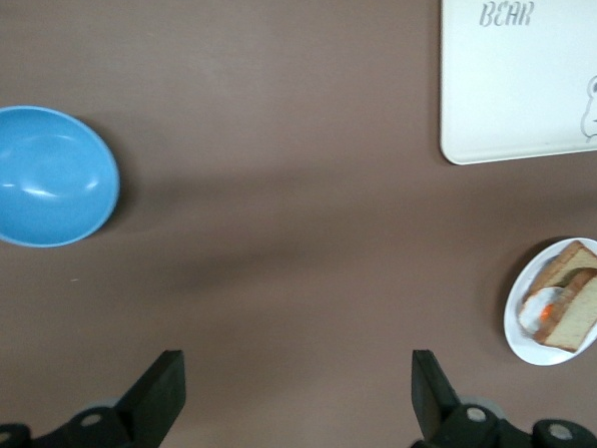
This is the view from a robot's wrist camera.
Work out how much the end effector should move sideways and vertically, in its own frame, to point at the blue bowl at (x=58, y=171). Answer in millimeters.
270 mm left / 83 mm up

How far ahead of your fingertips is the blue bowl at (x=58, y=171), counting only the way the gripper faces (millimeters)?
~250 mm

